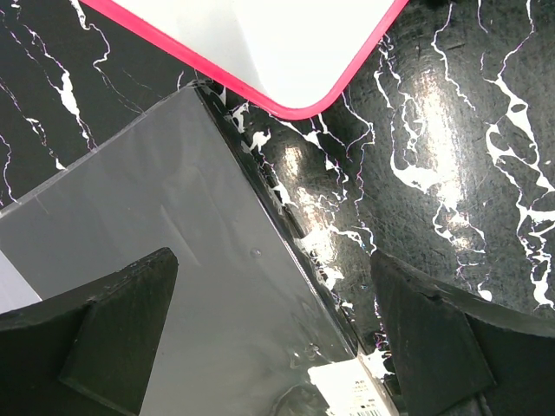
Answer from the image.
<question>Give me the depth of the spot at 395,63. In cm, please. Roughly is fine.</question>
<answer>19 cm</answer>
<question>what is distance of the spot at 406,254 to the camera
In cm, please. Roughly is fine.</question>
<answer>23 cm</answer>
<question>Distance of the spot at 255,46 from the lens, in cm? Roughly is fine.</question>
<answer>15 cm</answer>
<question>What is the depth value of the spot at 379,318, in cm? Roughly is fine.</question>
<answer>25 cm</answer>
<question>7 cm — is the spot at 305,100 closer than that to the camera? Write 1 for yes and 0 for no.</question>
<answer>0</answer>
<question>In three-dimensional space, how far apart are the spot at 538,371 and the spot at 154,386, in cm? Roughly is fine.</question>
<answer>32 cm</answer>
